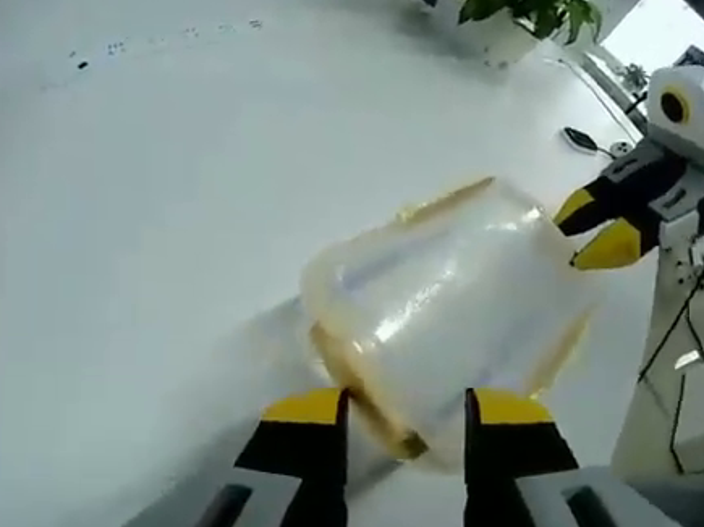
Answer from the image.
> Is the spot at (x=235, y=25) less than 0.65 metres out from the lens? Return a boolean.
True
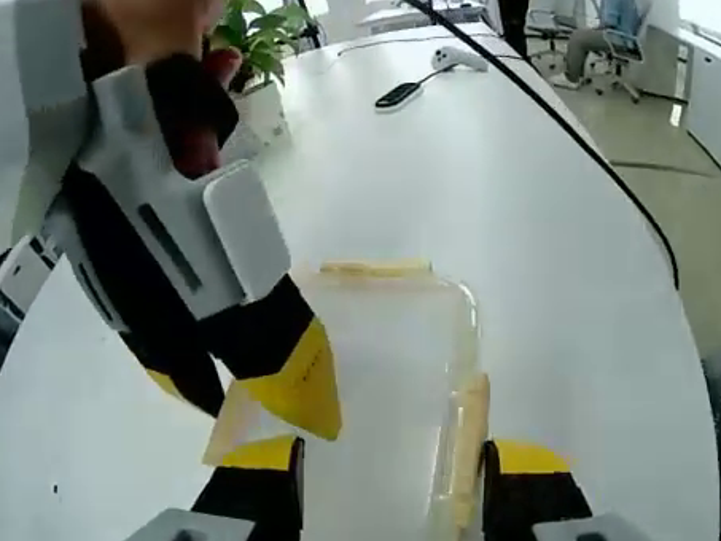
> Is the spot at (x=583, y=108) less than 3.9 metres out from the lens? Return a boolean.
True
